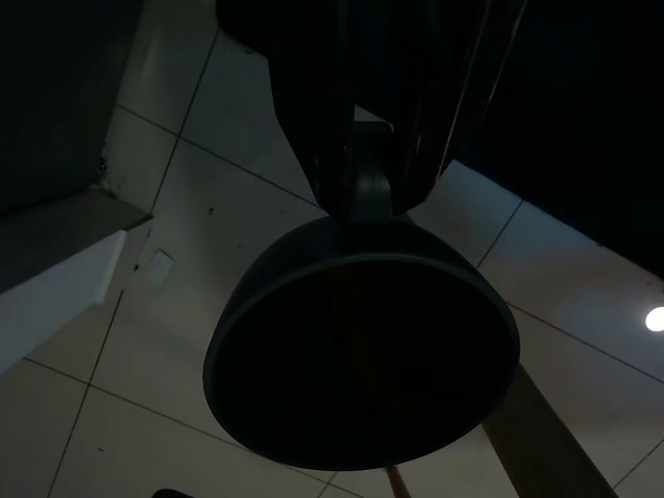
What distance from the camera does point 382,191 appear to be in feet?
0.285

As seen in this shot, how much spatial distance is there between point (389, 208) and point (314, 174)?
18 mm

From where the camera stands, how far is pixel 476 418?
0.120m

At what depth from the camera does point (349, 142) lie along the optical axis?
76 mm

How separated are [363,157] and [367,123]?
0.57 inches

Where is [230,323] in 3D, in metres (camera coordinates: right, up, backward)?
(-0.023, -0.016, -0.094)

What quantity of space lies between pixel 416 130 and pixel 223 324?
0.060m

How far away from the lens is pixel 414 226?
99mm

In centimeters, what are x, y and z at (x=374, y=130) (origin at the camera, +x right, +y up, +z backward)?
(1.0, 2.8, -9.2)

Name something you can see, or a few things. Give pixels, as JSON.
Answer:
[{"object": "white floor tiles", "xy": [167, 311]}, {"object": "dark round bowl", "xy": [362, 352]}]

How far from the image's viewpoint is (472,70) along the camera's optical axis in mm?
64

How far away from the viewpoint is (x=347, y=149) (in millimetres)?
77

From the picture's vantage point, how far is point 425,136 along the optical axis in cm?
7.4

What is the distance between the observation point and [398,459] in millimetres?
131
